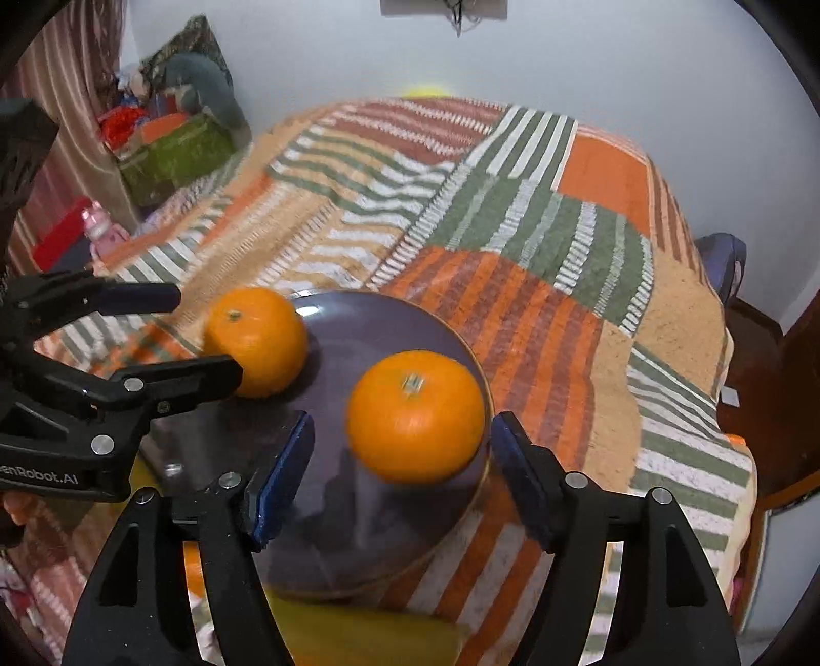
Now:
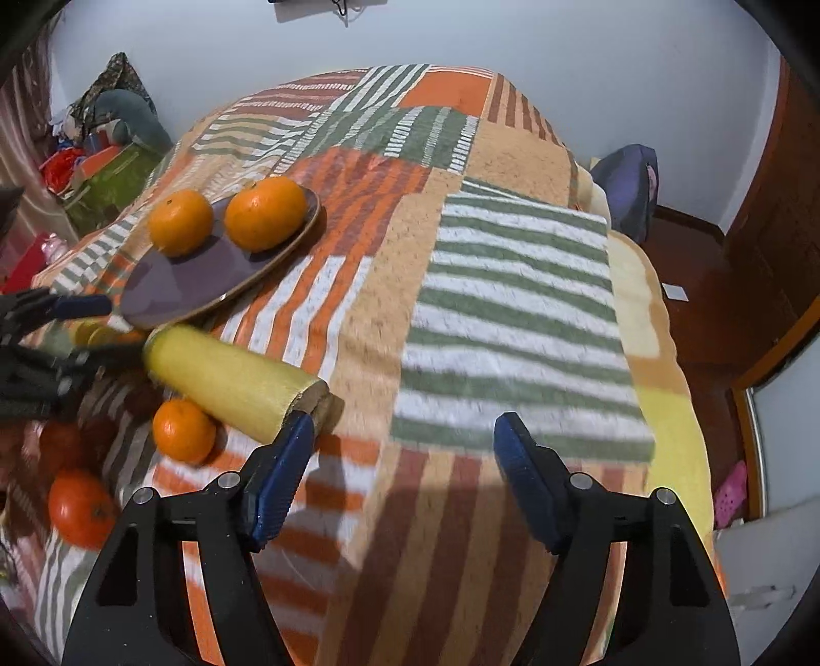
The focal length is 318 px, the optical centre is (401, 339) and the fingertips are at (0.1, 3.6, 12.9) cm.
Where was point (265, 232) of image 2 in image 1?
[420, 459]
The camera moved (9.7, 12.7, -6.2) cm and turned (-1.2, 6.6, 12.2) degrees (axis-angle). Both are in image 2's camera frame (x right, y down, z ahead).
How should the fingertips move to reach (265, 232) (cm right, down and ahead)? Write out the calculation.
Same point in image 1: (420, 459)
Lens distortion: too large to triangulate
Depth ≈ 19.1 cm
Right of the camera ≈ -9.1 cm
Down from the camera ≈ -7.2 cm
From the fingertips = (right, down, depth) - fingertips = (-9.1, -7.2, 19.1) - (0.1, 3.6, 12.9) = (-9.2, -10.8, 6.2) cm
Between the fingers? no
